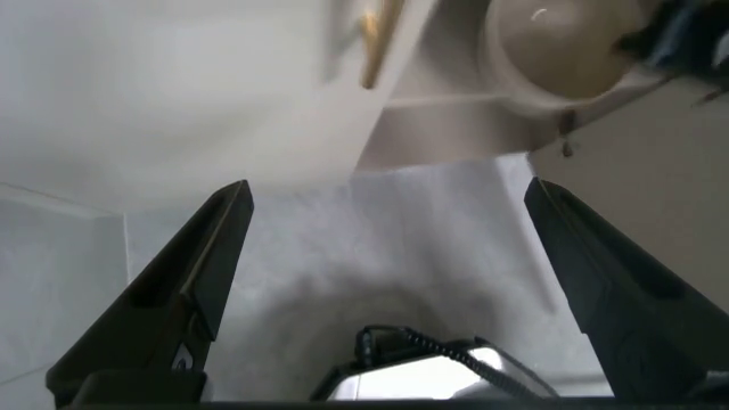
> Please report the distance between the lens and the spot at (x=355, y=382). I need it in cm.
55.5
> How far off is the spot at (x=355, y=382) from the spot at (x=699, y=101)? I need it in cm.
59.8
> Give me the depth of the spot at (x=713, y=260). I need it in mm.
494
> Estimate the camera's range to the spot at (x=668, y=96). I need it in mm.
501
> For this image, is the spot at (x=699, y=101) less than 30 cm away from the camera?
No.
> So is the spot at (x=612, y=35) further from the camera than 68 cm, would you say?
No.
